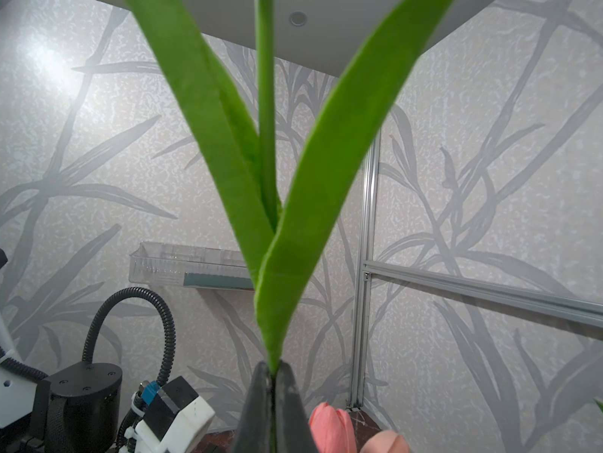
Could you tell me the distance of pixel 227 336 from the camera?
67.5 cm

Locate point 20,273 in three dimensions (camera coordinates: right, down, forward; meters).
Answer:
(-0.621, 0.098, 0.484)

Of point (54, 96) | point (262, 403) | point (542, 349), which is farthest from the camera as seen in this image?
point (54, 96)

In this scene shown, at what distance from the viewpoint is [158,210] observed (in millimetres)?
605

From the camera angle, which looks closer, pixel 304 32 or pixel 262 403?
pixel 262 403

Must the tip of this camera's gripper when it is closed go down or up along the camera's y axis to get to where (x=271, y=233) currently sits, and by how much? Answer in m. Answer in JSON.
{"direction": "up", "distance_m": 0.049}

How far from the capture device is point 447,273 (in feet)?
2.052

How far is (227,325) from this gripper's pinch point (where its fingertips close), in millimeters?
647

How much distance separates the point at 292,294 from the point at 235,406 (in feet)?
2.524

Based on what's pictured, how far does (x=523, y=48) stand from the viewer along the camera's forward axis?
535mm

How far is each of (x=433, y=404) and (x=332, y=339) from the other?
0.933 feet

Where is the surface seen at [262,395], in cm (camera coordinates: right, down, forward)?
(-1.2, 4.7, 7.4)

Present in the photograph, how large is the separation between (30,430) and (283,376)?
0.993ft

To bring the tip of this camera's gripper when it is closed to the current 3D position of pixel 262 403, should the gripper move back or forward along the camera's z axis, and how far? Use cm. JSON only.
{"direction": "back", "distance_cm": 2.2}

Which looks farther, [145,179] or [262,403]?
[145,179]

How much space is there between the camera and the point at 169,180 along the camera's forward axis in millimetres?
616

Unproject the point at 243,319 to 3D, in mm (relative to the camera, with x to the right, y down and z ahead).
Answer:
(-168, 243, 695)

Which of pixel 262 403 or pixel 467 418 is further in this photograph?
pixel 467 418

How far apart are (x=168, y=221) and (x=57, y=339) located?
34.7cm

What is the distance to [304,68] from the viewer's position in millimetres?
782

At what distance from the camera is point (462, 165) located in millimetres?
617

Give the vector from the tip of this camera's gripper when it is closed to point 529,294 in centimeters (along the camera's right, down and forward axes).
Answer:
(37.6, 5.2, 36.9)

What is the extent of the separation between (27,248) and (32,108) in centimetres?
29.3

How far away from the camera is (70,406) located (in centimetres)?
19.3

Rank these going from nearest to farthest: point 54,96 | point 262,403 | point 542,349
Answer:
point 262,403 → point 542,349 → point 54,96

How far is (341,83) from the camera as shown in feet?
0.212

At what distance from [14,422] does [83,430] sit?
9.7 cm
